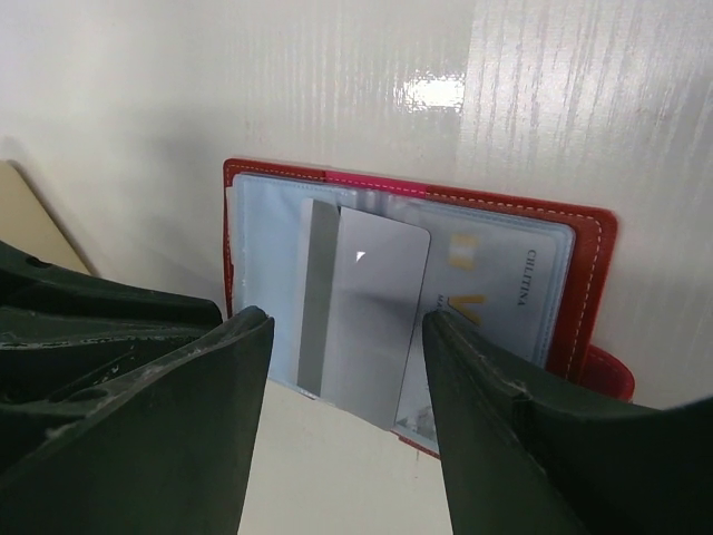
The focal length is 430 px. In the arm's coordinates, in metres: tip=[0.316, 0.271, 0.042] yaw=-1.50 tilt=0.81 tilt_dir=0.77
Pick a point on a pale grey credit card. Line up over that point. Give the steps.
Pale grey credit card: pixel (379, 307)
Spot straight below the gripper: (383, 308)
Error right in the picture ≈ -0.002 m
Error up in the picture ≈ 0.000 m
Picture right, in the arm's axes = (cos(yaw), sin(yaw)) = (cos(-1.50), sin(-1.50)) = (0.071, -0.997)
Picture up, in the arm's axes = (-sin(yaw), cos(yaw)) = (0.997, 0.071)
Move = error right × picture right + error up × picture up = -0.002 × (0.071, -0.997) + 0.000 × (0.997, 0.071) = (0.000, 0.002) m
Goal = tip + move = (0.316, 0.271) + (0.000, 0.002) = (0.316, 0.273) m
Length of the move = √(0.000² + 0.002²) = 0.002 m
Lined up before moving (within 0.02 m)? 0.002 < 0.02, so yes
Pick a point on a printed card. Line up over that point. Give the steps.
Printed card: pixel (501, 284)
Spot straight below the gripper: (383, 308)
Error right in the picture ≈ 0.041 m
Error up in the picture ≈ 0.016 m
Picture right, in the arm's axes = (cos(yaw), sin(yaw)) = (cos(-1.50), sin(-1.50)) = (0.071, -0.997)
Picture up, in the arm's axes = (-sin(yaw), cos(yaw)) = (0.997, 0.071)
Move = error right × picture right + error up × picture up = 0.041 × (0.071, -0.997) + 0.016 × (0.997, 0.071) = (0.019, -0.040) m
Goal = tip + move = (0.316, 0.271) + (0.019, -0.040) = (0.335, 0.231) m
Length of the move = √(0.019² + (-0.040)²) = 0.044 m
Lined up before moving (within 0.02 m)? 0.044 ≥ 0.02, so no
